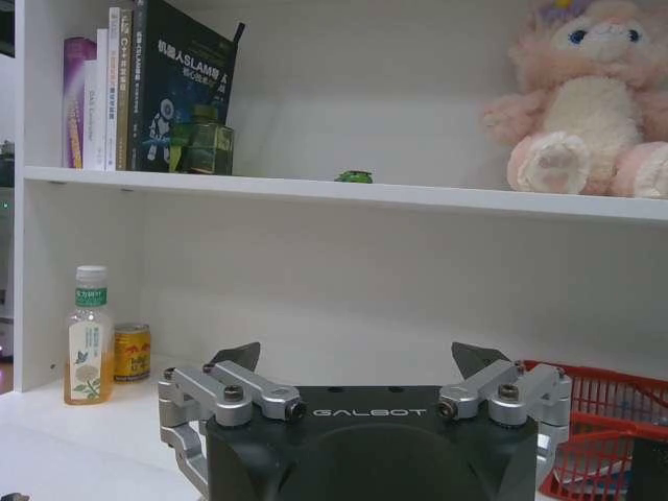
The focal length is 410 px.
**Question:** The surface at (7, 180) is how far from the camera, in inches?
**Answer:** It's 93.0 in away.

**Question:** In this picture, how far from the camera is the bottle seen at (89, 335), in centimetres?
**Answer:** About 59.0 cm.

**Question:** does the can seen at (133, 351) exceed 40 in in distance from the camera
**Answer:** no

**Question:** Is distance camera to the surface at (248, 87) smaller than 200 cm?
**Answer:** yes

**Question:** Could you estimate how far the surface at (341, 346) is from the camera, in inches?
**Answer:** That's 28.0 in.

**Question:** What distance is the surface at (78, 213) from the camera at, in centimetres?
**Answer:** Roughly 68.1 cm.

